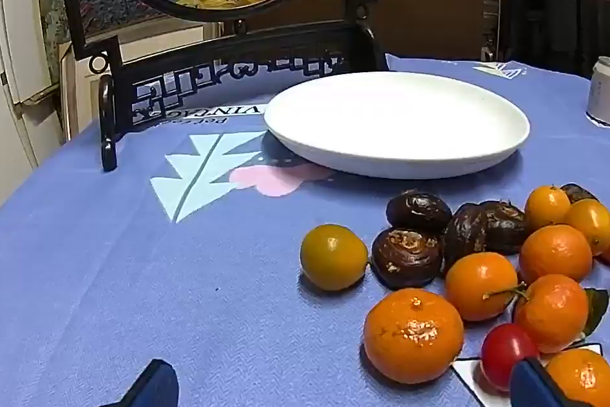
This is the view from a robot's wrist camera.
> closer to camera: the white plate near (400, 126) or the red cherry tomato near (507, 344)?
the red cherry tomato
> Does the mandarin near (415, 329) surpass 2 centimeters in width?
yes
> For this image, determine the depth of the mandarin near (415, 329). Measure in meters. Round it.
0.16 meters
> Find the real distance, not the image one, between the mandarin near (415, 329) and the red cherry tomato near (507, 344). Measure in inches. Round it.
2 inches
